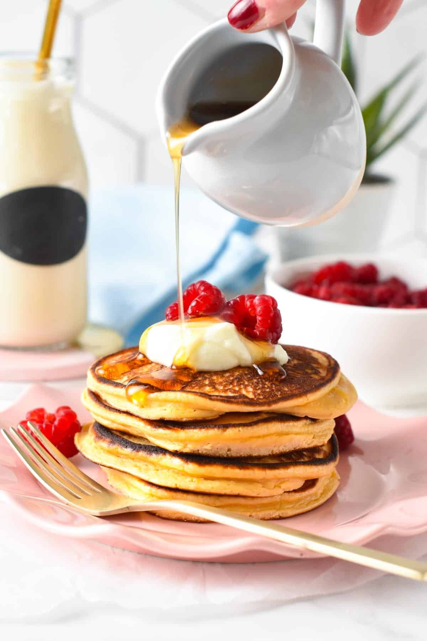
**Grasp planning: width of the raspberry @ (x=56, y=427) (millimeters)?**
23 mm

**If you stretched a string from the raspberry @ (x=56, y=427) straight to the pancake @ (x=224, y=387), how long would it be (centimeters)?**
7.7 cm

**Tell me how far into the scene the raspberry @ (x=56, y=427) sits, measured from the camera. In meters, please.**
0.445 m

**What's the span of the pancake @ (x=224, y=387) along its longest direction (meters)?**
0.089 m

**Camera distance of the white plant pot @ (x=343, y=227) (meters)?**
0.727 m

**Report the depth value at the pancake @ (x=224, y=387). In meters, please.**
0.401 m

